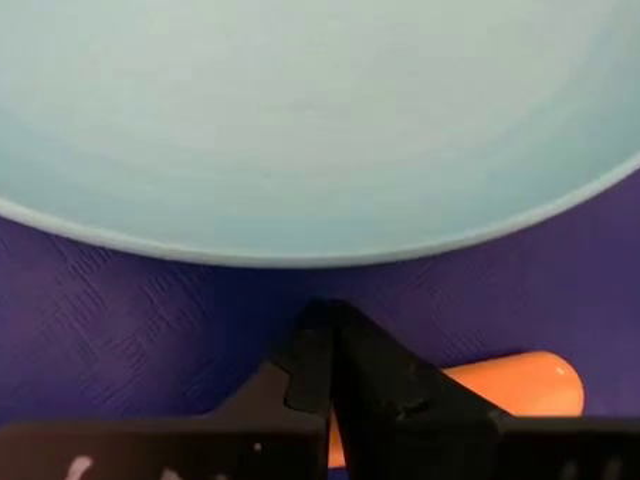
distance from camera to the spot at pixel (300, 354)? 7.7 centimeters
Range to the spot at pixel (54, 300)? 9.5 centimeters
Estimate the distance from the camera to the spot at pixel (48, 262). 9.5 centimeters
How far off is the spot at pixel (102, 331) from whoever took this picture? 9.6 centimeters
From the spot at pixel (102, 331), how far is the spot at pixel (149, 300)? 1.2 centimeters
